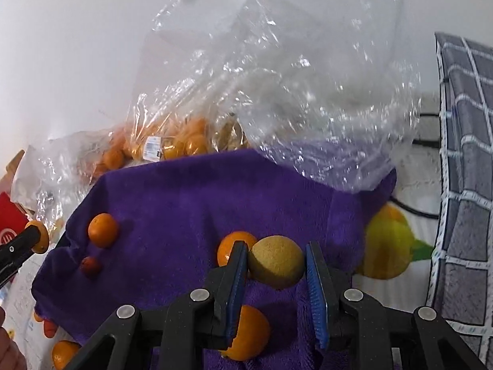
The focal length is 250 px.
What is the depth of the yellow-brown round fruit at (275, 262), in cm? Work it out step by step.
Real size ≈ 2.4 cm
Edge pixels: (266, 284), (287, 238)
Size in the image = √((287 − 266)² + (284 − 238)²) = 51 px
Distance from the camera = focal length × real size / size in the image = 250 × 2.4 / 51 = 11.8 cm
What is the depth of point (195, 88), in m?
0.320
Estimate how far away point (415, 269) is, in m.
0.141
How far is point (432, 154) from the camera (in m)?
0.202
